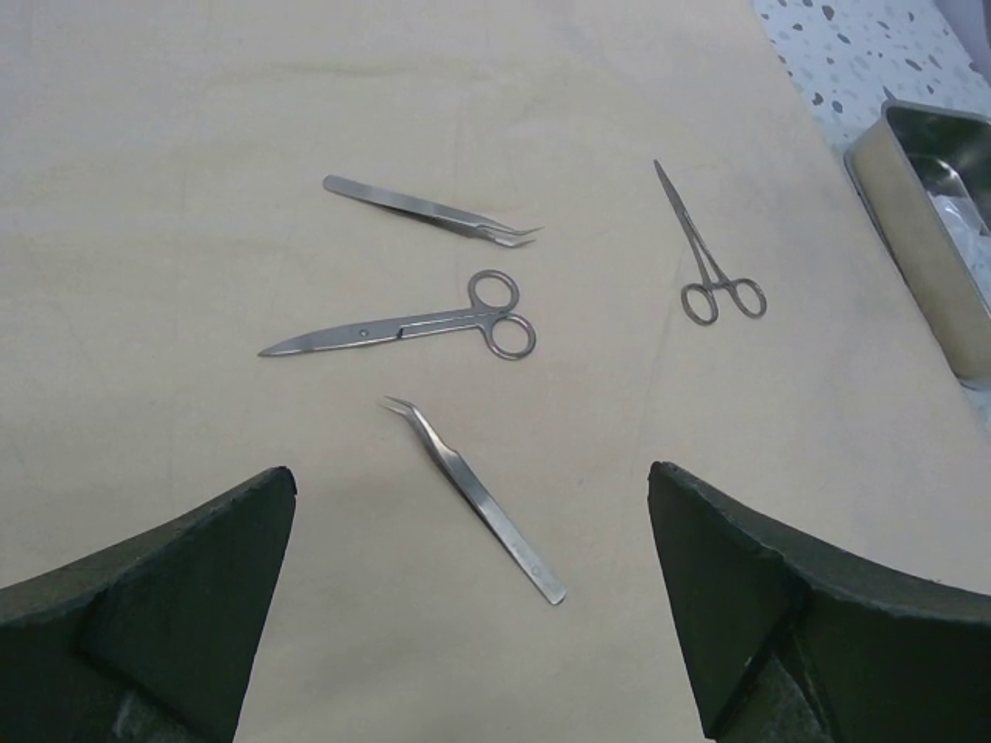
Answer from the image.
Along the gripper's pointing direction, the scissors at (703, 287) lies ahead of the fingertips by 8.3 inches.
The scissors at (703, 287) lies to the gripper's right.
